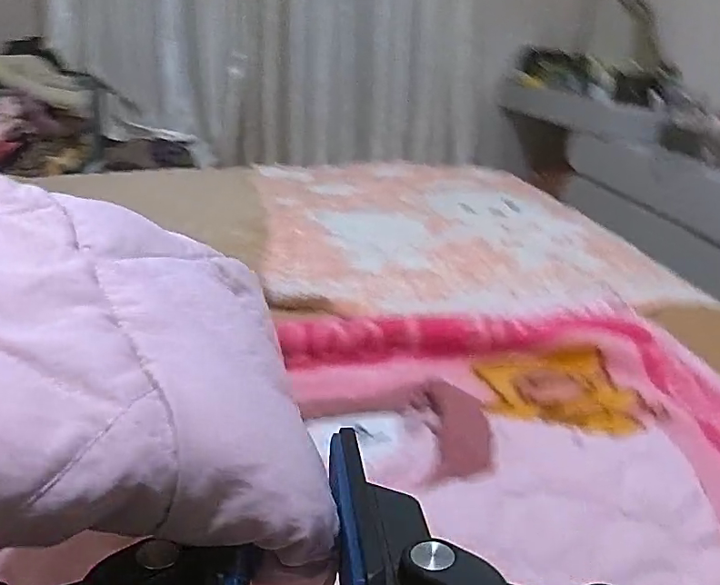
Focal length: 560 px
distance from camera to the spot at pixel (160, 572) (centimeters)?
=> 7 cm
distance from camera to the spot at pixel (324, 268) (centimeters)?
=> 91 cm
Roughly how far is the spot at pixel (160, 572) from the spot at pixel (413, 320) in the actual scene (centimeters)?
=> 60 cm
the spot at pixel (248, 124) further than 200 cm from cam
=> Yep
